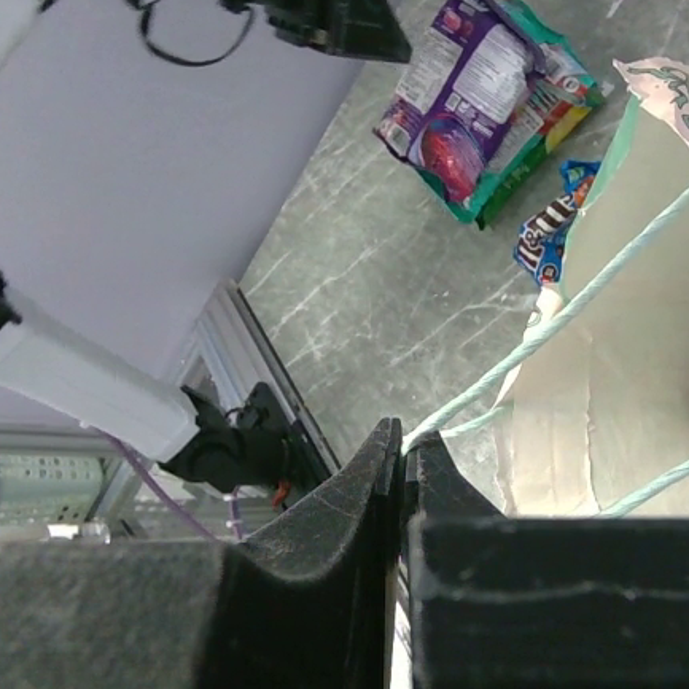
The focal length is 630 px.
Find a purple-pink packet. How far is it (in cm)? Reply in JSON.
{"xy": [476, 66], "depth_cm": 47.7}
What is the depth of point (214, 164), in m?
0.751
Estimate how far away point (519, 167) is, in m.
0.525
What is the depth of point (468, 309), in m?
0.570
